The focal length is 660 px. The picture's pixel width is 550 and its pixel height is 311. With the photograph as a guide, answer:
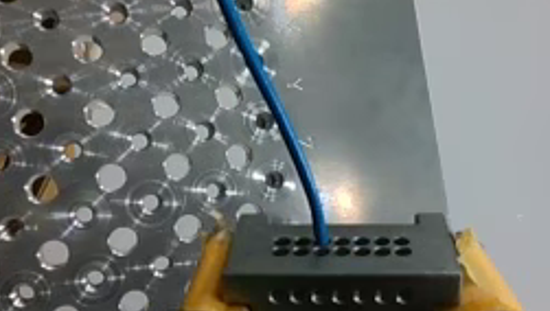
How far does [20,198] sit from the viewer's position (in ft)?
0.67

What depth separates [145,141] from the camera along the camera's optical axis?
212mm

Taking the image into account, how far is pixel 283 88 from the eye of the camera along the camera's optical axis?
8.77 inches

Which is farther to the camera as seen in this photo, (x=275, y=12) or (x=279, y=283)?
(x=275, y=12)

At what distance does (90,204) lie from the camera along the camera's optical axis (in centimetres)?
20.8

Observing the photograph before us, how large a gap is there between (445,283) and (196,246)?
12.4 centimetres

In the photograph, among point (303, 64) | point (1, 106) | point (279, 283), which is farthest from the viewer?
point (303, 64)

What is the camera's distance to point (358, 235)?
114 mm

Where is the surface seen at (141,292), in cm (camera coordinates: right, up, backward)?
(-4.1, -4.3, -20.9)

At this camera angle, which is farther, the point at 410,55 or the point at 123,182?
the point at 410,55

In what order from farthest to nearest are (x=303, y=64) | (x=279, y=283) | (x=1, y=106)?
(x=303, y=64) → (x=1, y=106) → (x=279, y=283)

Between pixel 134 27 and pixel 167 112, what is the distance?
0.03m

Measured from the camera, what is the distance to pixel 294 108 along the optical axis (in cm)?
22.3

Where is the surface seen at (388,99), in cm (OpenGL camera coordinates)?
(4.0, 2.0, -23.1)

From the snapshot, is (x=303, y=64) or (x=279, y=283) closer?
(x=279, y=283)

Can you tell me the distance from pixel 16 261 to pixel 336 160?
0.341 feet

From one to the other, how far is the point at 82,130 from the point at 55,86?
0.01m

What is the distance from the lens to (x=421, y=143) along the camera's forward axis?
233mm

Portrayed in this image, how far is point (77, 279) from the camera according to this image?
206mm

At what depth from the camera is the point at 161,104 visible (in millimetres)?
213

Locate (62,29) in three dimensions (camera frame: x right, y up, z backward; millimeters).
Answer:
(-64, 38, -208)
